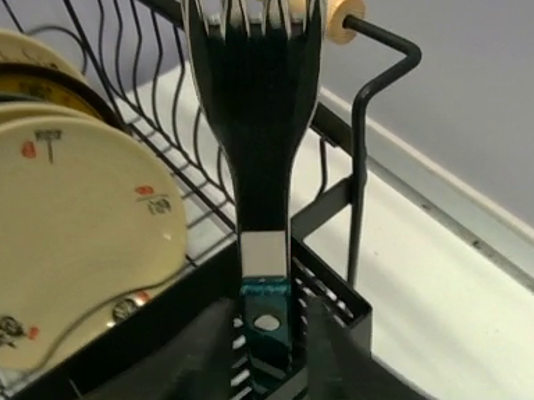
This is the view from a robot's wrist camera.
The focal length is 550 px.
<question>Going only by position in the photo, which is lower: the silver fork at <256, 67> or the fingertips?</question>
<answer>The fingertips.</answer>
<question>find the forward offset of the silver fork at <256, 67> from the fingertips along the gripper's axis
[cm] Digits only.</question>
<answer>2.1</answer>
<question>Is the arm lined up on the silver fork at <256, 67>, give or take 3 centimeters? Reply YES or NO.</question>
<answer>NO.</answer>
